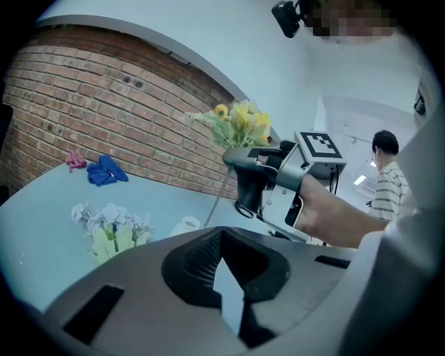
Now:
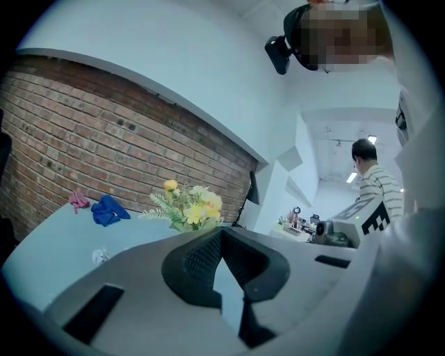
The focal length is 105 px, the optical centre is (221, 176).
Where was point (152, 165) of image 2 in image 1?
[157, 125]
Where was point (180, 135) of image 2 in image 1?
[190, 97]
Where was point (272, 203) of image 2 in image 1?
hidden
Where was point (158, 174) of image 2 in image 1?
[162, 136]
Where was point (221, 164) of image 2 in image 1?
hidden
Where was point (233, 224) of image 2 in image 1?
[237, 204]
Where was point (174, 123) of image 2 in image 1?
[185, 83]
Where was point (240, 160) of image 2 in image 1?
hidden
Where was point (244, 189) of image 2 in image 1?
hidden
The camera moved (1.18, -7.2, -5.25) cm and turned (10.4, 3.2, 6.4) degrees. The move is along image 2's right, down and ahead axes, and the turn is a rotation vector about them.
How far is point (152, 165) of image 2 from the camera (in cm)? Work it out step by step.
Match in image 1: (157, 125)
Lens distortion: too large to triangulate
Estimated depth ≈ 52.5 cm
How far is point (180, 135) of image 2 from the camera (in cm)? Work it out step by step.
Match in image 1: (190, 97)
Lens distortion: too large to triangulate
Estimated depth ≈ 59.4 cm
